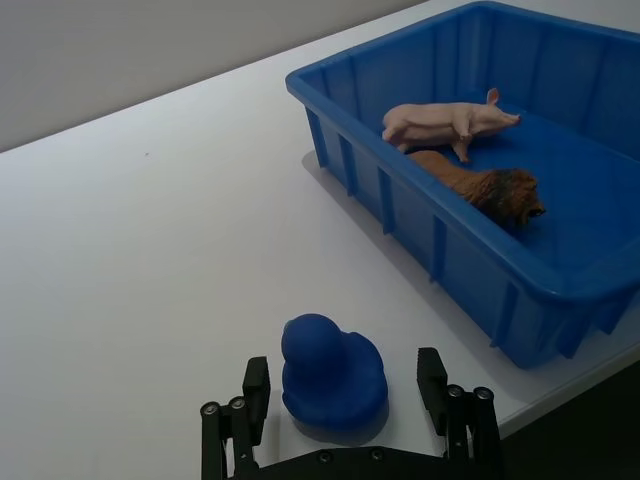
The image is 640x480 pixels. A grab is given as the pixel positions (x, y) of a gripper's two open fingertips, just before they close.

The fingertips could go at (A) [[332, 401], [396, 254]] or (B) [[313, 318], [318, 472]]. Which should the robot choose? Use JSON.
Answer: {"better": "B", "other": "blocked"}

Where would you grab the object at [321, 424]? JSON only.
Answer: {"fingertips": [[326, 312], [333, 461]]}

